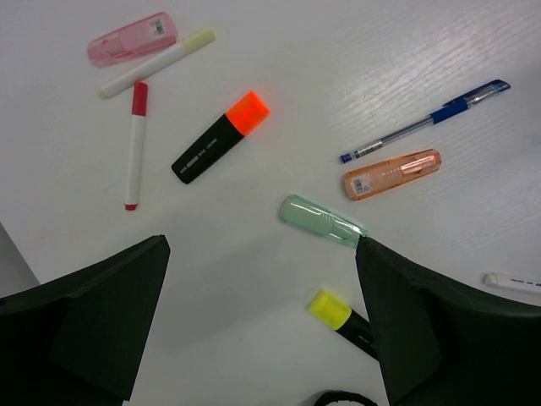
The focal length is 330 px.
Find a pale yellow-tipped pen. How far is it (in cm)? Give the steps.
Position in the image: (156, 63)
Edges: (98, 95), (213, 32)
Size in the image = sqrt((213 - 98)^2 + (95 - 32)^2) = 131 px
Actual size: about 12.5 cm
Distance from the camera = focal length * actual size / size in the image = 330 * 12.5 / 131 = 31.5 cm
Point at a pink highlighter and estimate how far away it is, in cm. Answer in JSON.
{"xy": [132, 39], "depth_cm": 29.3}
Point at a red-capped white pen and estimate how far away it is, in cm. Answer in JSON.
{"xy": [133, 145], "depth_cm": 31.5}
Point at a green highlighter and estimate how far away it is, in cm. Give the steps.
Position in the image: (321, 220)
Edges: (317, 235), (328, 209)
Size in the image = sqrt((328 - 317)^2 + (235 - 209)^2) = 28 px
Actual size: about 2.7 cm
Distance from the camera = focal length * actual size / size in the image = 330 * 2.7 / 28 = 31.8 cm
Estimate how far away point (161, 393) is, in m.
0.364
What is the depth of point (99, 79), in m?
0.313
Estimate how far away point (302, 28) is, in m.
0.287
